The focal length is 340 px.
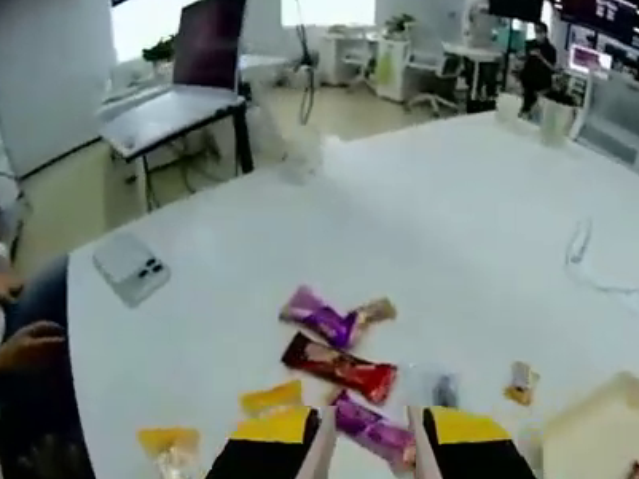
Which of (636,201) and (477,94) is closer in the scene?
(636,201)

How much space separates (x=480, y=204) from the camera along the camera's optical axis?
0.47 meters

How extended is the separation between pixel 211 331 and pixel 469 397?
250 mm

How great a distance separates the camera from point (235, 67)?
0.57 meters

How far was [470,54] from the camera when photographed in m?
2.89

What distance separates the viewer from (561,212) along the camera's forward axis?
448mm

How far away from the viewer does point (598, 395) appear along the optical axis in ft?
0.63

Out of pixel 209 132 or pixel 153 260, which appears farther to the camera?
pixel 209 132

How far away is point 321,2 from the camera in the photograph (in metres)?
4.05

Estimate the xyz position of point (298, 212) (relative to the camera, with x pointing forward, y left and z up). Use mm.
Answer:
(479, 30, 38)

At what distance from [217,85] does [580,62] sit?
8.597 feet

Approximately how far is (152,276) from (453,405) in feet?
1.15

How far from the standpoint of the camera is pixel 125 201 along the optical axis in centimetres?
220.3

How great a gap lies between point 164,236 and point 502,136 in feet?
2.51

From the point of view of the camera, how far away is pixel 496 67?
10.437 ft

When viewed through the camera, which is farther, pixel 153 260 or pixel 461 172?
pixel 461 172

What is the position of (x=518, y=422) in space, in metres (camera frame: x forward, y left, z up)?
(0.213, -0.160, -0.153)

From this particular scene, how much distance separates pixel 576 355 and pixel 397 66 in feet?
12.34

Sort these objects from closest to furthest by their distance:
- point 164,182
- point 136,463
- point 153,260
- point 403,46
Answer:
point 136,463, point 153,260, point 164,182, point 403,46

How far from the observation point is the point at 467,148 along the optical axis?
2.133 feet

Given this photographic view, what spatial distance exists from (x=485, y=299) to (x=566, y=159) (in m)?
0.56

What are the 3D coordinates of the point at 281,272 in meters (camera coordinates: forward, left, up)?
(0.382, 0.044, -0.038)

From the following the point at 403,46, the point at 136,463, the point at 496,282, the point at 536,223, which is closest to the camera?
the point at 136,463
